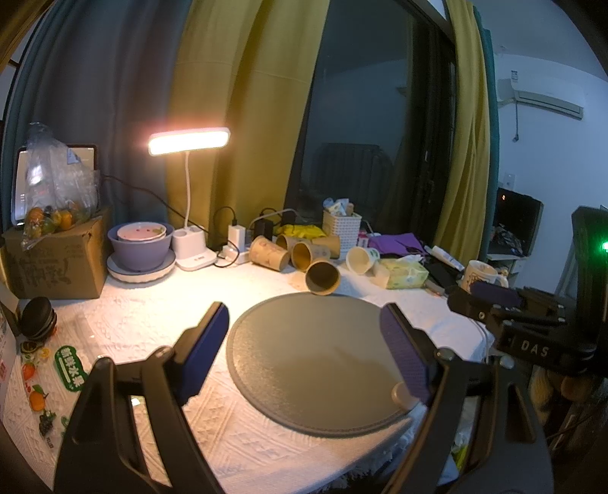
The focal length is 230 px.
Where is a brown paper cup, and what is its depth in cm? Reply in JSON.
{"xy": [322, 277], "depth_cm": 48.7}
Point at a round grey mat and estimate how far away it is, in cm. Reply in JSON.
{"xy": [315, 357], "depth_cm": 30.7}
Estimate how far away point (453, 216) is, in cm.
105.2
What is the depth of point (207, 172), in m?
0.50
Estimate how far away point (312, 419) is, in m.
0.21
